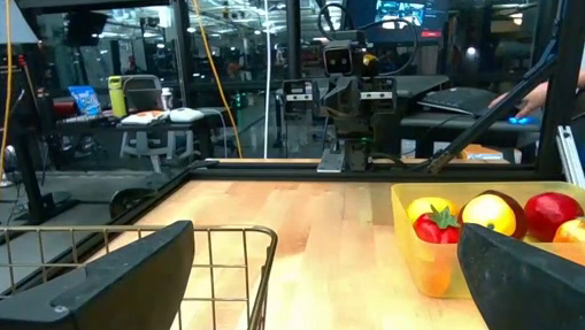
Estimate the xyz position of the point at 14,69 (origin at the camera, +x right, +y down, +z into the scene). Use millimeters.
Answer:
(-1439, -493, 1928)

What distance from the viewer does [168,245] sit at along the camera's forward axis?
0.282 feet

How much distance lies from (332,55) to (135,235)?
0.41 metres

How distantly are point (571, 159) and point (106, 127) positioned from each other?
2051mm

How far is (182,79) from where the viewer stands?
124.34 inches

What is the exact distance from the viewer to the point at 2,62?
1.93 metres

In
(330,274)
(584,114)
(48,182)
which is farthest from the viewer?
(48,182)

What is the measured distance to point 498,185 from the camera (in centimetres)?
54.2

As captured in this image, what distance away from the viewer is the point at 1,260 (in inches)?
82.38

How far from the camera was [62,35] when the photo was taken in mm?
3419

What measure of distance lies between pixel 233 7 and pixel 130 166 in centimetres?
169.5

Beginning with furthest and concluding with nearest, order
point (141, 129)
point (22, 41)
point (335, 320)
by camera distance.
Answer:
1. point (22, 41)
2. point (141, 129)
3. point (335, 320)

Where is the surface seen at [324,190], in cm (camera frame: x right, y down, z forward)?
(6.2, 4.9, 71.9)

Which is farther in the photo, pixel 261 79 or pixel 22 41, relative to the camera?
pixel 261 79

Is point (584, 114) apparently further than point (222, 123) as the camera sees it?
No

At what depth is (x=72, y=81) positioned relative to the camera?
3.50 metres

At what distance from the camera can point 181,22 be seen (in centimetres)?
314.4

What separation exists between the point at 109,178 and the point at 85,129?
1.33m

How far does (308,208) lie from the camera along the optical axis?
0.64 meters

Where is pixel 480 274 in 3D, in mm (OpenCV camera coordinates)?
(49, 28, 95)

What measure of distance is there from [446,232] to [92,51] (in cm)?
384.0

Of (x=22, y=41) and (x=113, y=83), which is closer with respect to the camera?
(x=113, y=83)

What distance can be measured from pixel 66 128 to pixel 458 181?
2.06 metres
